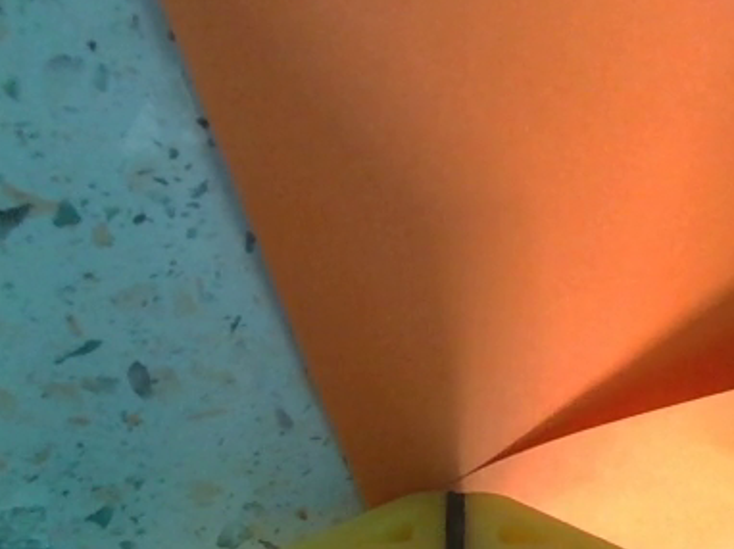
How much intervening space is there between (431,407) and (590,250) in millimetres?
27

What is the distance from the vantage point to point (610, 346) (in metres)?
0.094

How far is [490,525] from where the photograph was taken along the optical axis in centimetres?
8.0

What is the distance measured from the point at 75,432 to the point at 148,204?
0.023 meters

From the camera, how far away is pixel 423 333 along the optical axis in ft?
0.272

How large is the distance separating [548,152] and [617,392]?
0.036 m

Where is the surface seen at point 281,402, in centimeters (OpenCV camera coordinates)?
(-0.9, 1.3, 8.0)

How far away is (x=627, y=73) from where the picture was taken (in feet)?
0.267

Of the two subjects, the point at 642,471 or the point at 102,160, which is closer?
the point at 102,160

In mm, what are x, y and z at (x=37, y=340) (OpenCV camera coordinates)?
(-28, 6, 68)

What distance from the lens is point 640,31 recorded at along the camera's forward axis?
0.080m

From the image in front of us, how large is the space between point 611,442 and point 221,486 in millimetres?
52

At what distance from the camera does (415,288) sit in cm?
8.1

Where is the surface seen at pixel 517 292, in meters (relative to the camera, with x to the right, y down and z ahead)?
(0.018, 0.002, 0.086)

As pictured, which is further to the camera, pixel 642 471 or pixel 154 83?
pixel 642 471

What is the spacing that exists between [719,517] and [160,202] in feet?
0.326

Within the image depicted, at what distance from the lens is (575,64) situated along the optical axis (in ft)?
0.258

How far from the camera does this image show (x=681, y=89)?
8.5 cm

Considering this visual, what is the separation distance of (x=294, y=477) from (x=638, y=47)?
61 millimetres

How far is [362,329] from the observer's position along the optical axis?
0.262ft
